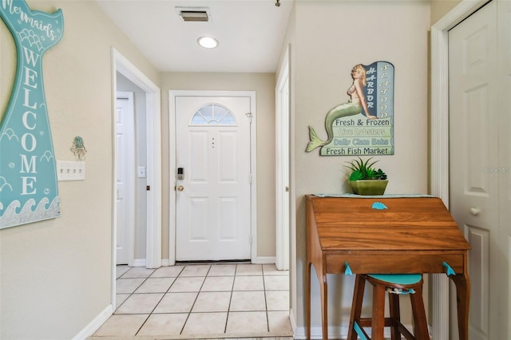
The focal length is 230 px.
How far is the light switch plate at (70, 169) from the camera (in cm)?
140.3
